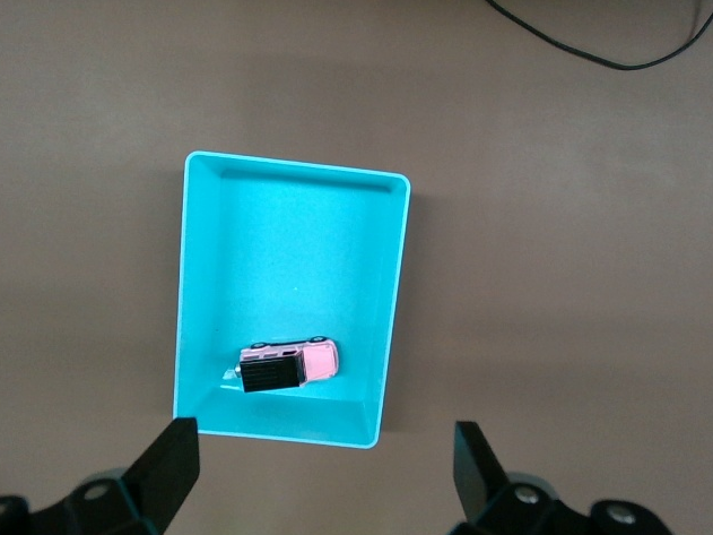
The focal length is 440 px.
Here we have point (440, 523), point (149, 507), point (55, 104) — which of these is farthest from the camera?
point (440, 523)

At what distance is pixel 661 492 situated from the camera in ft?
2.092

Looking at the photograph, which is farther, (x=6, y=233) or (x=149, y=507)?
(x=6, y=233)

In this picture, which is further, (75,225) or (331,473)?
(331,473)

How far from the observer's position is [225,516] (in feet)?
2.058

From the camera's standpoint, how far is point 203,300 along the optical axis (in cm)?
54.6

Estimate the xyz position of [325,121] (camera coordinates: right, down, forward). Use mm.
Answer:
(-39, -185, 557)

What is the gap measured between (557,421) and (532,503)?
1.963 ft

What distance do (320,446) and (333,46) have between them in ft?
1.751

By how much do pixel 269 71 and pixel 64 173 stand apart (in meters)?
0.293

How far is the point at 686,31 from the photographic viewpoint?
0.551 meters

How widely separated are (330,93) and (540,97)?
10.62 inches

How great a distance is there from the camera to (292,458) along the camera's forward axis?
2.029 feet

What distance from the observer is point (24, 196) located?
0.562 metres

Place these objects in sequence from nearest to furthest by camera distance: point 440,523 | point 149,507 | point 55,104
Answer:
point 149,507, point 55,104, point 440,523

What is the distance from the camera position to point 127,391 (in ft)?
1.971

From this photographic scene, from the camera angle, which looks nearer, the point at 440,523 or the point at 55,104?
the point at 55,104

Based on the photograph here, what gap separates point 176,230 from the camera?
0.574 meters

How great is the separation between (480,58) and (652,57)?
0.729ft

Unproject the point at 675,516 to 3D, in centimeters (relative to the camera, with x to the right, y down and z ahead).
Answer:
(47.6, 37.2, 64.3)

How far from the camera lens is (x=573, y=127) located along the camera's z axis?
1.852 feet

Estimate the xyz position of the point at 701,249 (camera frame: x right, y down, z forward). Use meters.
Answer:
(0.472, -0.025, 0.590)

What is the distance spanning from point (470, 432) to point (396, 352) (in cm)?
47.0
